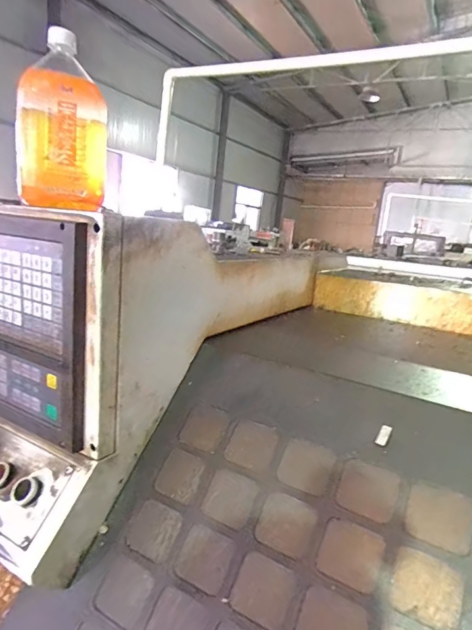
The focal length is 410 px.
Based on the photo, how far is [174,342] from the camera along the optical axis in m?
0.541

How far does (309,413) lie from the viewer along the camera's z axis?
500mm

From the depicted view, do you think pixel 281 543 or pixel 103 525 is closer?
pixel 281 543

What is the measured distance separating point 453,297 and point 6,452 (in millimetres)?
854

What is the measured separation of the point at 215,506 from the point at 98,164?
448mm

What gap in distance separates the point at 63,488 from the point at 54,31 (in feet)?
1.724

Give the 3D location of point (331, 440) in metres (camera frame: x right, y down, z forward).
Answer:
(0.111, 0.146, 0.475)

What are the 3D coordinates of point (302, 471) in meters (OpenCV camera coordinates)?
(0.076, 0.179, 0.468)

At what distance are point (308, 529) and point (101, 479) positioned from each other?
243 millimetres

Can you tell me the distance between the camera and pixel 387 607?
38.0 centimetres

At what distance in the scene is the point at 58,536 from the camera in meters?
0.439

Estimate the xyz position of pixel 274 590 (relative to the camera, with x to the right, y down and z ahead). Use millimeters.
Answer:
(39, 279, 415)

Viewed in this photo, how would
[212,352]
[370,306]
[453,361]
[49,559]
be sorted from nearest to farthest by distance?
[49,559] < [212,352] < [453,361] < [370,306]

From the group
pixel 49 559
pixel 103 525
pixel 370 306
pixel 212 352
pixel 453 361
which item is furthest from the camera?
pixel 370 306

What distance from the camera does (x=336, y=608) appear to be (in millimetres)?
393

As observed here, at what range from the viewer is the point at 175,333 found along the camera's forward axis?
0.534 meters

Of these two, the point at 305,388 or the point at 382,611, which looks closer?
the point at 382,611

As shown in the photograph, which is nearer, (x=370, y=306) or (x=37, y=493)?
(x=37, y=493)

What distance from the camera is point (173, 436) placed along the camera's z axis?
0.545 meters

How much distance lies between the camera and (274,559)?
42.9cm

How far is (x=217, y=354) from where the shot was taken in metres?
0.598

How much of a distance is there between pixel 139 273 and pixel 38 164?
0.551ft

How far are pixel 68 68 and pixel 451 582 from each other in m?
0.678
